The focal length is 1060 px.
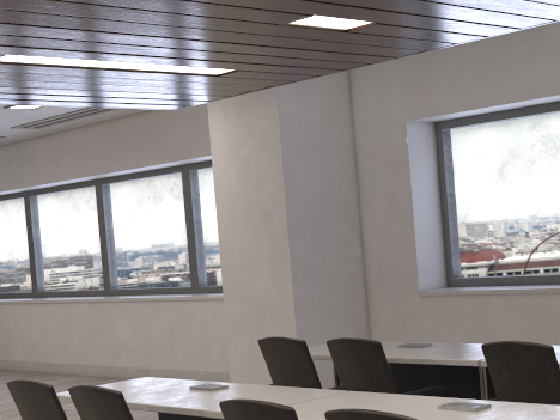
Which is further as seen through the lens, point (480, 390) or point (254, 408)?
point (480, 390)

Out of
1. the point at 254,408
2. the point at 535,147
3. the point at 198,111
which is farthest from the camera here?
the point at 198,111

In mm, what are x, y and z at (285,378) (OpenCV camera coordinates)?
(30, 915, 5720)

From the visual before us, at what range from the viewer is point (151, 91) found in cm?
690

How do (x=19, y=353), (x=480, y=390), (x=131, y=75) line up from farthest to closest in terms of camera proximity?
1. (x=19, y=353)
2. (x=131, y=75)
3. (x=480, y=390)

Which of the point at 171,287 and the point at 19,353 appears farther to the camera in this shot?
the point at 19,353

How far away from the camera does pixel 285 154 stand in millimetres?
8730

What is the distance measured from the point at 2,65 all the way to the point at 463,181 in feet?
14.9

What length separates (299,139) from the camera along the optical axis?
8.85m

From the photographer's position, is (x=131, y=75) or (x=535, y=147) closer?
(x=131, y=75)

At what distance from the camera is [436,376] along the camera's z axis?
608 cm

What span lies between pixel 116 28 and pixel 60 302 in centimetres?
864

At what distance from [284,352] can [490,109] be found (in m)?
3.56

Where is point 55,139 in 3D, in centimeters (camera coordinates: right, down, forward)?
(-269, -84, 1297)

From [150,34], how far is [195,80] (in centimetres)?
154

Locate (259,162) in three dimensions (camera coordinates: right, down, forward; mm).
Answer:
(-172, -397, 8920)

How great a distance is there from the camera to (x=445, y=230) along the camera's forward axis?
905 cm

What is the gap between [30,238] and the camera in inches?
562

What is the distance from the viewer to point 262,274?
8943 millimetres

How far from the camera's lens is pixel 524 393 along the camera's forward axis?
458cm

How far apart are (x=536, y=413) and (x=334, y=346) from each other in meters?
1.84

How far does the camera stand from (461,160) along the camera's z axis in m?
8.96

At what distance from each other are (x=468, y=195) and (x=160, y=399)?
475cm
